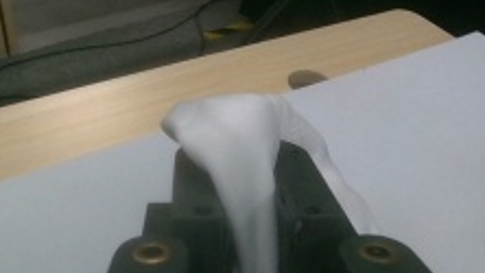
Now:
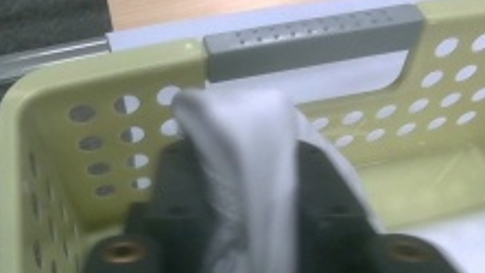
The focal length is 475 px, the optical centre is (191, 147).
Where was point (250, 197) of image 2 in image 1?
moved
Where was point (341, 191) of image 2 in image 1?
on the gripper
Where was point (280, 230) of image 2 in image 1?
moved
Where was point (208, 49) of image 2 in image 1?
out of view
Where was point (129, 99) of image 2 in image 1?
out of view
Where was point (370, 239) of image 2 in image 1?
on the gripper
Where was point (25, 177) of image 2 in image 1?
out of view
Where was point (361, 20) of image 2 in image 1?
out of view
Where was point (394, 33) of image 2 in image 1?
out of view
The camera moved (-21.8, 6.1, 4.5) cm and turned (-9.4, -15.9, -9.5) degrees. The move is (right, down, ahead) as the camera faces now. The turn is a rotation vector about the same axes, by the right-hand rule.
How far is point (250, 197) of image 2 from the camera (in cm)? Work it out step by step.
Match in image 1: it moved, so can't triangulate
Estimated depth ~ 8.8 cm
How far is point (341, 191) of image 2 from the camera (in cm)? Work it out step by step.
Match in image 1: it moves with the camera, so can't triangulate
Estimated depth ~ 8.6 cm
